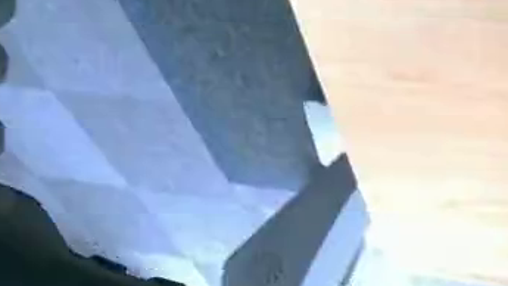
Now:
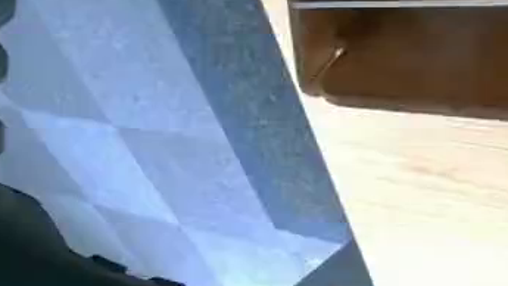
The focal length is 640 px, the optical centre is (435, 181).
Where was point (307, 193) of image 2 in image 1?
[259, 145]
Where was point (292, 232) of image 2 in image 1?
[245, 184]
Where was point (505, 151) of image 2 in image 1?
[468, 53]
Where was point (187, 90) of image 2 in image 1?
[131, 50]
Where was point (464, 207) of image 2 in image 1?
[435, 105]
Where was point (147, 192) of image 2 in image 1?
[93, 157]
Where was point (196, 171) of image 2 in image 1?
[144, 132]
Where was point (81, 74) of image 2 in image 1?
[15, 40]
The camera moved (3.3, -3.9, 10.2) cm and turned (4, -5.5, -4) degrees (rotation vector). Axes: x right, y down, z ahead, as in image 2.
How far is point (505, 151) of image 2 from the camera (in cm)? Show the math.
Same point in image 1: (468, 53)
Lens distortion: small
Corrected for the turn = (468, 53) rotated by (-4, 5.5, 4) degrees = (537, 103)
Shift in y = 103 - 151 = -48 px
Pixels from centre = 103 - 181 = -78 px
Depth = (focal length * move down - pixels from centre * move ahead) / shift = (640 * (-3.9) - (-78) * 10.2) / (-48) = (-2496 - (-795.6)) / (-48) = -1700.4 / (-48) = 35.4 cm
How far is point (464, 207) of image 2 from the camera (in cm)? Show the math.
Same point in image 1: (435, 105)
Lens distortion: small
Corrected for the turn = (435, 105) rotated by (-4, 5.5, 4) degrees = (500, 152)
Shift in y = 152 - 207 = -55 px
Pixels from centre = 152 - 181 = -29 px
Depth = (focal length * move down - pixels from centre * move ahead) / shift = (640 * (-3.9) - (-29) * 10.2) / (-55) = (-2496 - (-295.8)) / (-55) = -2200.2 / (-55) = 40.0 cm
